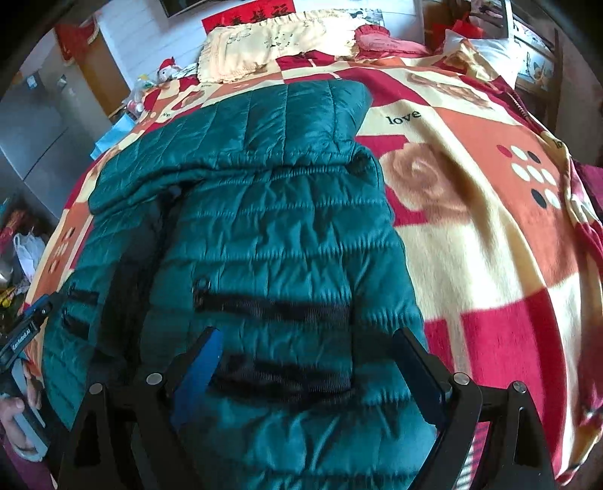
The range offset of the surface at x=112, y=252 beyond the surface at x=237, y=392 is 92 millimeters.
The real-world distance between the surface at x=237, y=392 and the surface at x=268, y=175 is approximately 188 millimeters.
The z-distance from the camera to the surface at x=164, y=365 is 131 millimeters.
Measured from the camera, the surface at x=280, y=344 is 131 millimeters away.
Of the two, the surface at x=268, y=175 and the surface at x=280, y=68, the farther is the surface at x=280, y=68.
Seen from the camera, the surface at x=303, y=310 lies at a depth of 140 millimeters.
A straight line from the surface at x=112, y=252 to the surface at x=280, y=344 would be 241 millimeters long.
